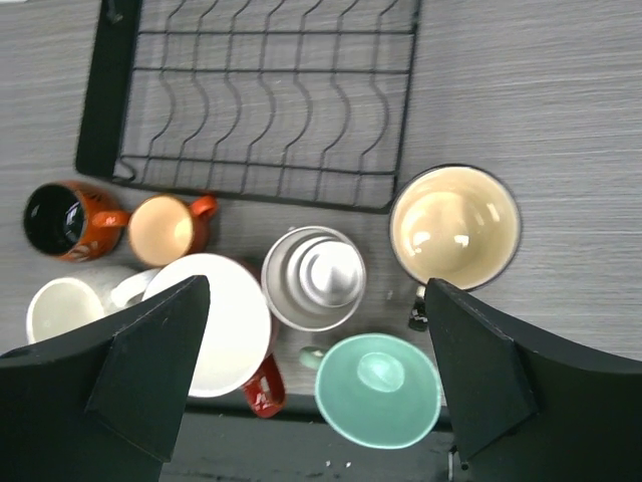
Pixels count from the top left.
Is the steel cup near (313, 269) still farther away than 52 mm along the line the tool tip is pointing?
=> Yes
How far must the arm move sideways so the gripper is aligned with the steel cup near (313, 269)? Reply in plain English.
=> 6 mm to the left, roughly.
